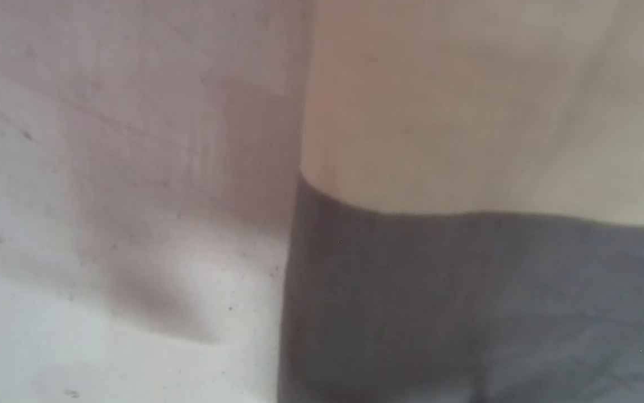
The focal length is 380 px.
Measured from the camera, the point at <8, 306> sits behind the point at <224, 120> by 1 inch.
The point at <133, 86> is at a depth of 3 inches.
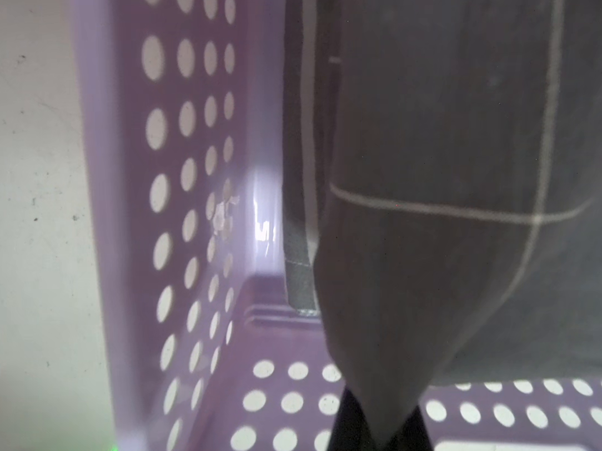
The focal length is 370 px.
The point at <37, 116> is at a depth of 7 inches.
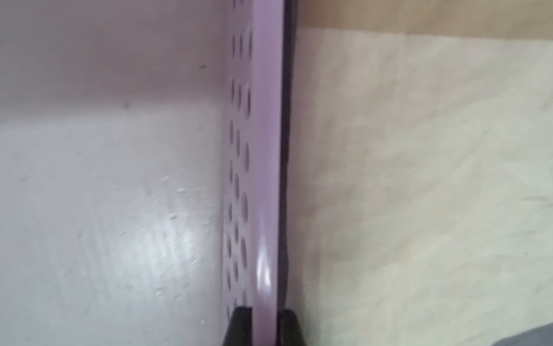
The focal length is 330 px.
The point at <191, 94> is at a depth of 6 inches.
